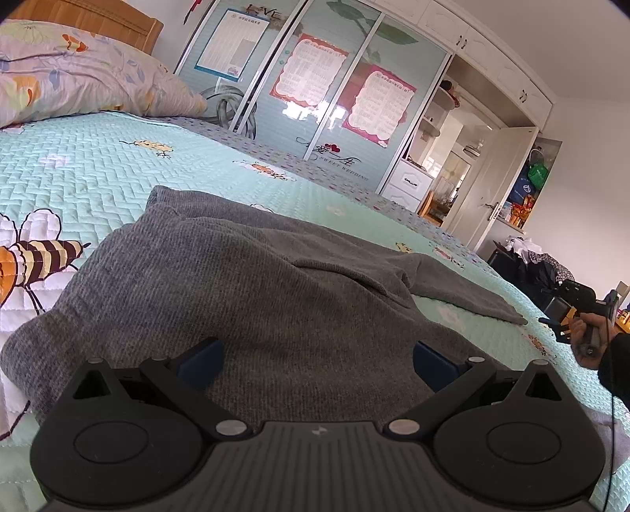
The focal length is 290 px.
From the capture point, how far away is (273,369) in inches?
6.08

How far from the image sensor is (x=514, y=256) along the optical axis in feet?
6.275

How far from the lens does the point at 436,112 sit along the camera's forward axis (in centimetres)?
260.6

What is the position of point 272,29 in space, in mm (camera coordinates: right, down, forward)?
(-378, -2009, 1798)

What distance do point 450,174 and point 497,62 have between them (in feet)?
5.452

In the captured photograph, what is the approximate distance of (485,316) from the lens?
18.79 inches

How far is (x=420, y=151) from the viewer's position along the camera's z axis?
2.777 meters

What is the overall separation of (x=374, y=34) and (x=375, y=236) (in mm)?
2345

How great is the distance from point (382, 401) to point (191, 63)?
2.727m

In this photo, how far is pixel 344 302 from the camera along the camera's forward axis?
21.8 centimetres

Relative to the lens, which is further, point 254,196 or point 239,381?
point 254,196

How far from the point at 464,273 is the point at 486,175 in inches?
110.82

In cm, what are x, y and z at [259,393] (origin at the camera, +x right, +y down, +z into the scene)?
(-2.9, 6.1, 13.9)

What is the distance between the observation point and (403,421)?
6.2cm

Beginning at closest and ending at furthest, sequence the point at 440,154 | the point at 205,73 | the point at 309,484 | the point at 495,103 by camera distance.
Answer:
the point at 309,484 → the point at 205,73 → the point at 495,103 → the point at 440,154

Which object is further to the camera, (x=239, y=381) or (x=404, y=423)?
(x=239, y=381)

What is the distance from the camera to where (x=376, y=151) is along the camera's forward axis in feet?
7.743
